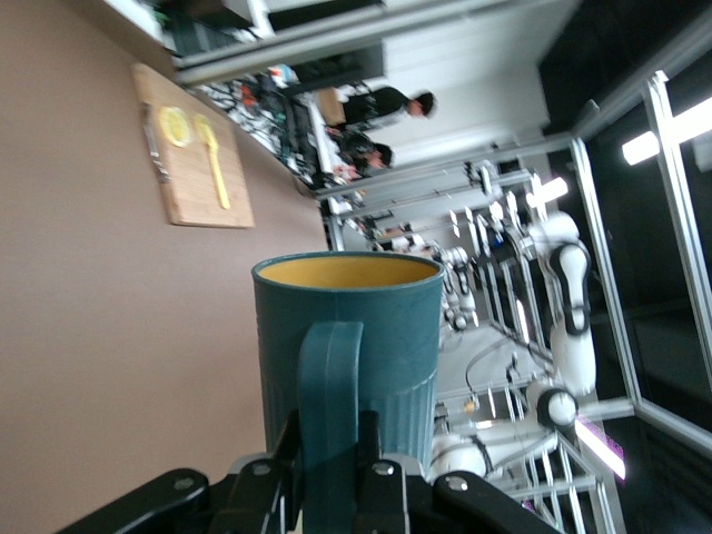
Identify whichever of the spot at pixel [377, 484] and the spot at pixel [375, 308] lies farther from the camera. spot at pixel [375, 308]
Let me know the depth of the spot at pixel [189, 264]. (in mm) Digits only. 668
Which one's nearer, the spot at pixel [609, 409] or the spot at pixel [175, 327]? spot at pixel [175, 327]
